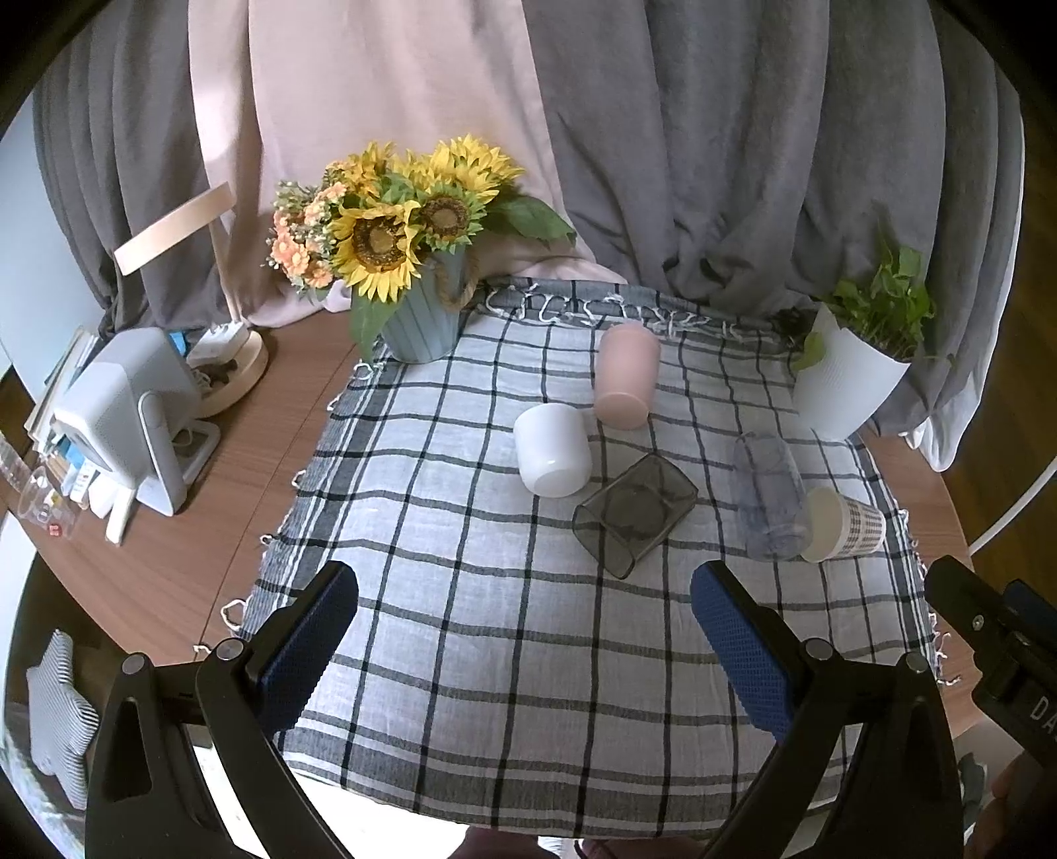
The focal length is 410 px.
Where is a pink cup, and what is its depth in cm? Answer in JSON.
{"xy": [625, 373], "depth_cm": 39.9}
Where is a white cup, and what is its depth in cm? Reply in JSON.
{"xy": [551, 448], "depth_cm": 33.9}
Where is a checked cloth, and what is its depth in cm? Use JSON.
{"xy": [503, 647], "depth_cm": 28.5}
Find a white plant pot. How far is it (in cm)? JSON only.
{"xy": [852, 384], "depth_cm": 34.9}
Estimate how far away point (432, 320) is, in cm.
44.8
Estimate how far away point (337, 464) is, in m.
0.39
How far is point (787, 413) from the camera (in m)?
0.45
